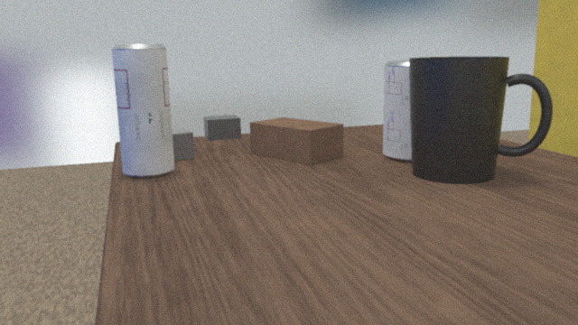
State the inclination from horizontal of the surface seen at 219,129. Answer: 90°.
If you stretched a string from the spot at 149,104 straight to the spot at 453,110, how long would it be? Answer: 29.0 cm.
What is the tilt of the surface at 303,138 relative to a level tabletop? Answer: 90°.
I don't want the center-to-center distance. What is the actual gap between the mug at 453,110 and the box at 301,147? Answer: 9.6 cm.
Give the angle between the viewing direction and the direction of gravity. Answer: 78°.
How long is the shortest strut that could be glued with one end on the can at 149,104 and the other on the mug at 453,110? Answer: 24.2 cm.
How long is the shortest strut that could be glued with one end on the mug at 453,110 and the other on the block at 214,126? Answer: 29.0 cm.
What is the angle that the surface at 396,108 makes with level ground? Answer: 90°.
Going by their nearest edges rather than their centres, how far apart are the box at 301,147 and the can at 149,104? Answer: 11.3 cm.
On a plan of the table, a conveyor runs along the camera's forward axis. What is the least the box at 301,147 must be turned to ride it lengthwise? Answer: 45°.
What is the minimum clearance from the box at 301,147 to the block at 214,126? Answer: 9.5 cm.
